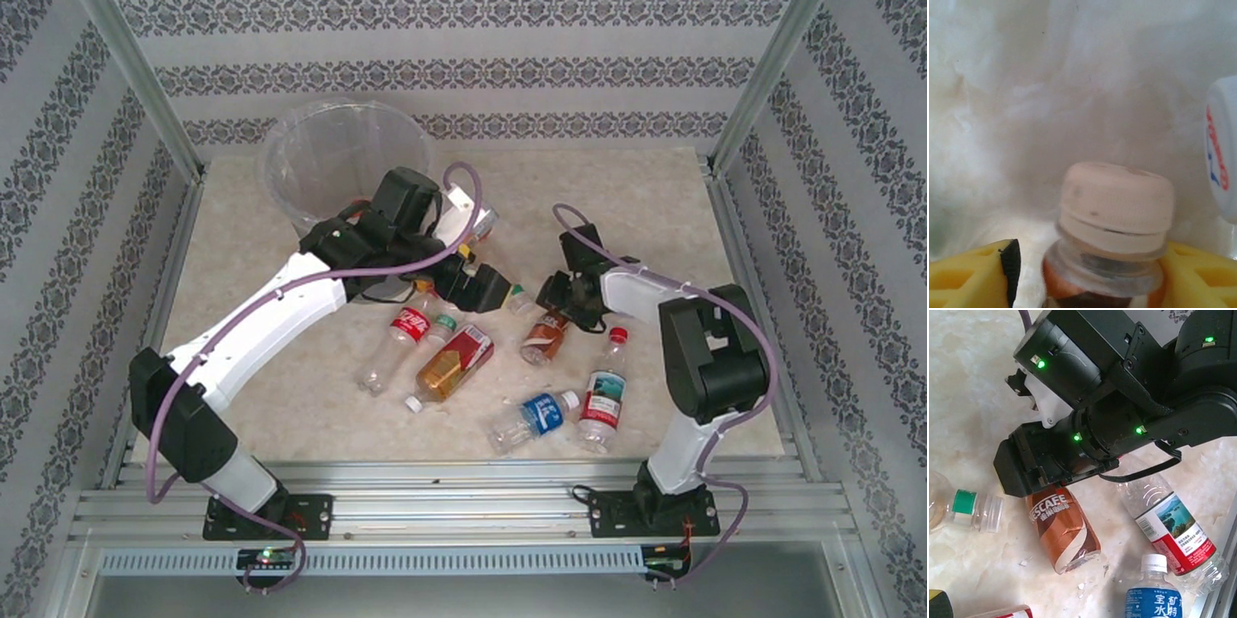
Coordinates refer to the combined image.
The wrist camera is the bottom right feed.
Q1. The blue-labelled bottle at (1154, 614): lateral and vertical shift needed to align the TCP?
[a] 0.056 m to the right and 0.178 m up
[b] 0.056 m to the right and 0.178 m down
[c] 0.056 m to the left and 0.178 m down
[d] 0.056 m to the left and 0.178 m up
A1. b

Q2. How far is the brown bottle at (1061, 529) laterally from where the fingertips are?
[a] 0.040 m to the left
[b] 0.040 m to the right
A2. a

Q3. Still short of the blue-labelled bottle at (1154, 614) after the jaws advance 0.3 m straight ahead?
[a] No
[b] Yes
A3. a

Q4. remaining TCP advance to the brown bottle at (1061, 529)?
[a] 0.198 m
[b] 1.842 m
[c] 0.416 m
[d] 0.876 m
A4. a

